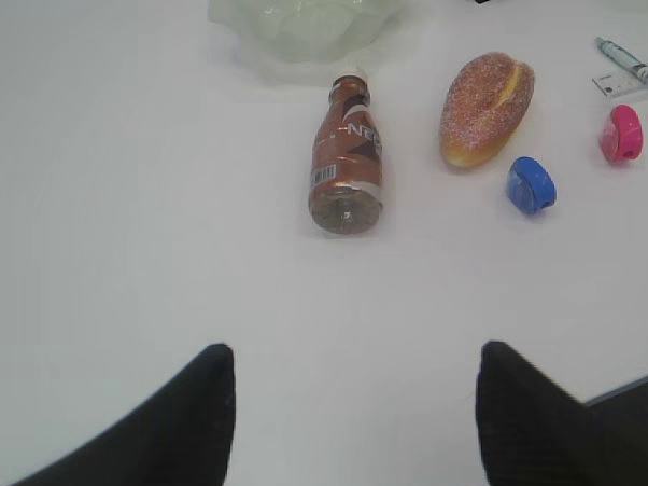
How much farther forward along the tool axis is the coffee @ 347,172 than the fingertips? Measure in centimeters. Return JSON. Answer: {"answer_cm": 28.1}
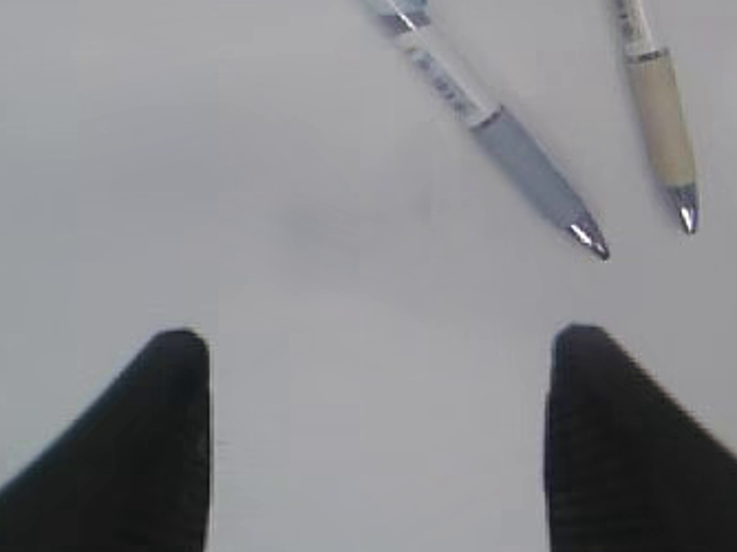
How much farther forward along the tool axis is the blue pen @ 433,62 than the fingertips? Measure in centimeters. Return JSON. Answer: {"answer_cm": 18.5}
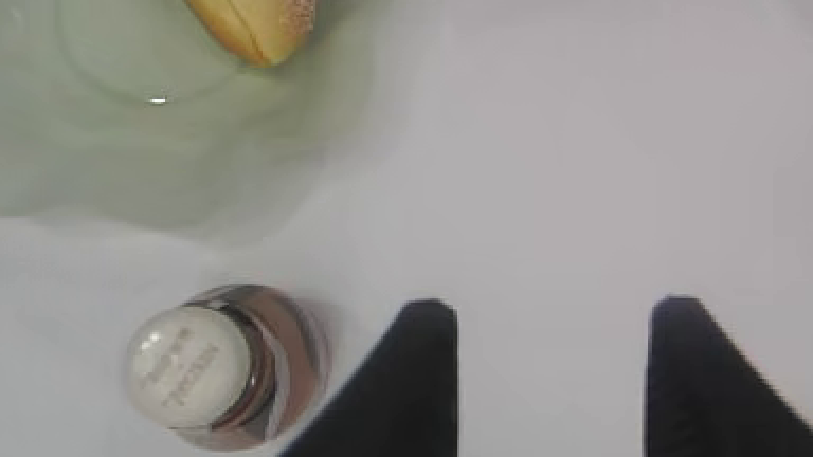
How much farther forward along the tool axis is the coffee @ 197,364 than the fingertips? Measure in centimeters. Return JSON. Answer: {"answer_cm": 13.6}
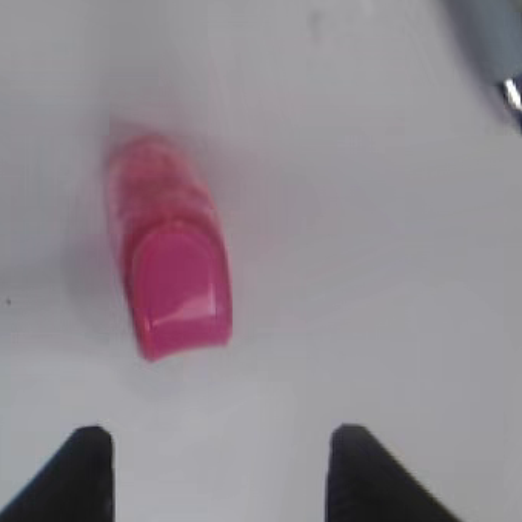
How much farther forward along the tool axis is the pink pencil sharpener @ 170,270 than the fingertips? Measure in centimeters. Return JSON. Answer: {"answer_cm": 2.0}
